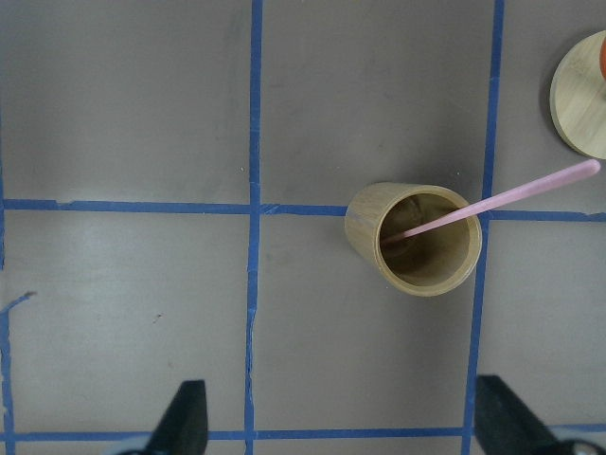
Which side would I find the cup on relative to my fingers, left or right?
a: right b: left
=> a
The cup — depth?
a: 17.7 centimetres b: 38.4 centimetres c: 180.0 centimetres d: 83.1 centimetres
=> b
